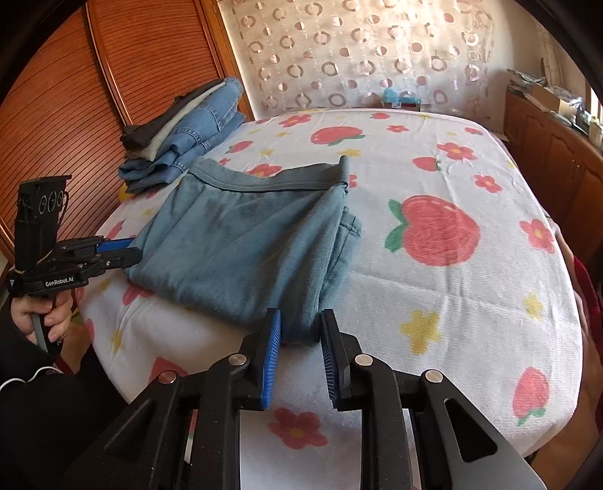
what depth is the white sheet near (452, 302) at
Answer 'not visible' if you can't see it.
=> As far as I can tell, the white sheet near (452, 302) is 121 mm from the camera.
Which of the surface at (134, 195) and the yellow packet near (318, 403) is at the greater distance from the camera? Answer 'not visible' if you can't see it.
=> not visible
